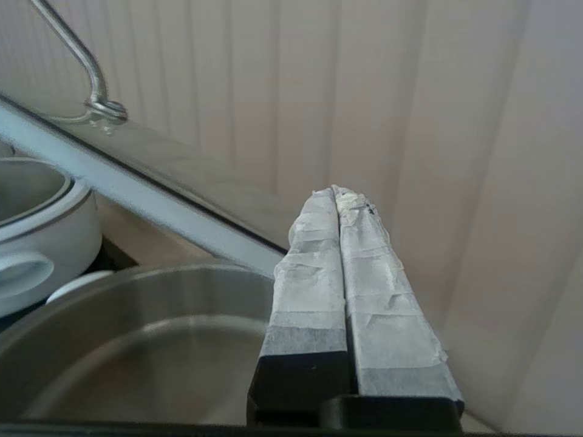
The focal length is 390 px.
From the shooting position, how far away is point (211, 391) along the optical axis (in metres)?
0.40

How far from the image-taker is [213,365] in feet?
1.38

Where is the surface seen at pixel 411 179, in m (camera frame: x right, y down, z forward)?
(0.103, -0.034, 0.333)

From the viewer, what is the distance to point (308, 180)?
1.383ft

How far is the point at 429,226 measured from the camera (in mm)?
336

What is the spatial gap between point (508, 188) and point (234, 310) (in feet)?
1.00

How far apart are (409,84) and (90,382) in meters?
0.41

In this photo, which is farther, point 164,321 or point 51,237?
point 51,237

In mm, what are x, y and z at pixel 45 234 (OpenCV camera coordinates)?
(-322, 21, 517)

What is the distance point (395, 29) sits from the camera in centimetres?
29.7

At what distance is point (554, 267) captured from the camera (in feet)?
0.89

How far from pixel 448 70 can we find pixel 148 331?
38.8 centimetres

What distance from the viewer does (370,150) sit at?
1.156 feet

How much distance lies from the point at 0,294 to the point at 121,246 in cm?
21.2

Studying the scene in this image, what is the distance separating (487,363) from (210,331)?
285mm

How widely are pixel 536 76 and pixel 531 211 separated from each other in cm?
9.2

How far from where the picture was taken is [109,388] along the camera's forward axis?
39.6 cm

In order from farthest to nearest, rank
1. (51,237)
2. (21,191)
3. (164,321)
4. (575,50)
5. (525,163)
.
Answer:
(21,191)
(51,237)
(164,321)
(525,163)
(575,50)

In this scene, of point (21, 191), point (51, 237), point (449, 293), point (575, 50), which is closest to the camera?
point (575, 50)

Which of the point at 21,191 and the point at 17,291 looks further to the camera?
the point at 21,191

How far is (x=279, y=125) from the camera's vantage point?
42.3 cm

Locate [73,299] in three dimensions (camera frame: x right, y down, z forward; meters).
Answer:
(-0.211, 0.078, 0.381)

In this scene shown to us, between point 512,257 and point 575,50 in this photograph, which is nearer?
point 575,50
